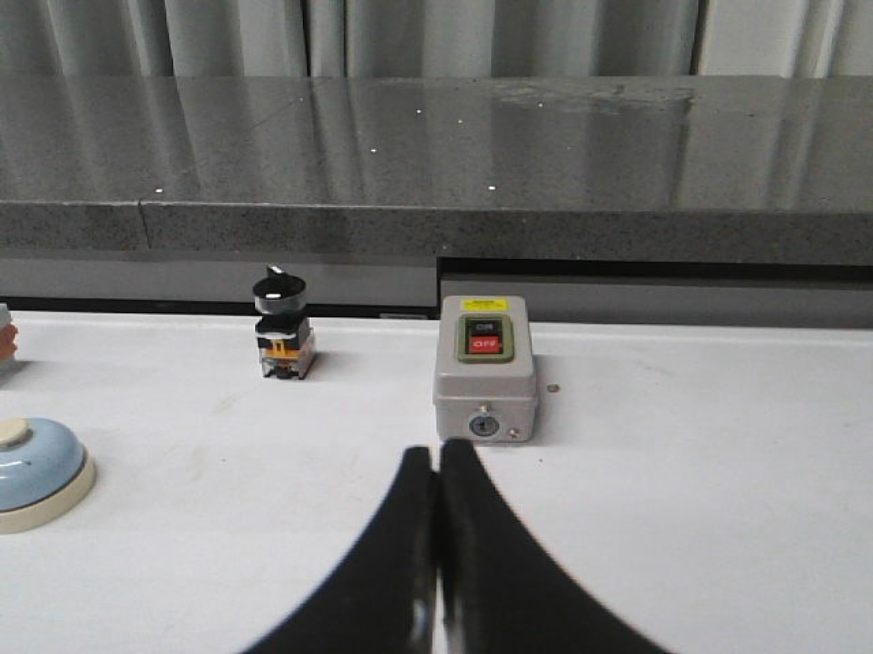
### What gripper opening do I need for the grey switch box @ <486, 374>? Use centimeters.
5.6 cm

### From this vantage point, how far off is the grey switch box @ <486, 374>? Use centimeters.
37.8 cm

